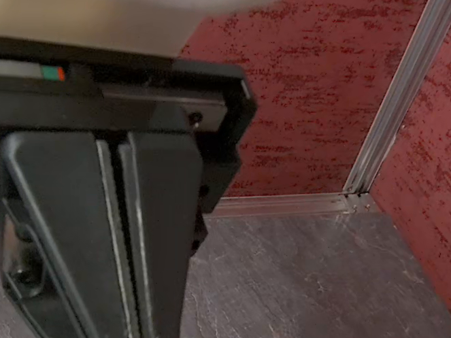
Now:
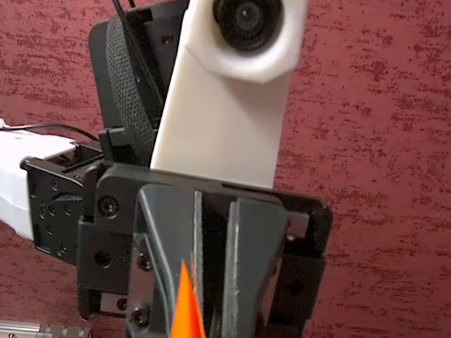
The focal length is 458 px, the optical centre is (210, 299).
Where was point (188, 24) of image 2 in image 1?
moved
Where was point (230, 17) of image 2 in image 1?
moved
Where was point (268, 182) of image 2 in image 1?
moved
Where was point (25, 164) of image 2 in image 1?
moved
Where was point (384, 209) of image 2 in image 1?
out of view
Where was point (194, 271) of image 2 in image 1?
moved
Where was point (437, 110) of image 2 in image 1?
out of view
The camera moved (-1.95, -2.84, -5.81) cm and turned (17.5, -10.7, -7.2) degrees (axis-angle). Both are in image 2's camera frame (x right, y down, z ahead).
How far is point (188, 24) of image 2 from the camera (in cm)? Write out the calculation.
Match in image 1: it moved, so can't triangulate
Depth ≈ 14.3 cm
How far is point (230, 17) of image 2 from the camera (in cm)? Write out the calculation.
Match in image 1: it moved, so can't triangulate
Depth ≈ 13.8 cm
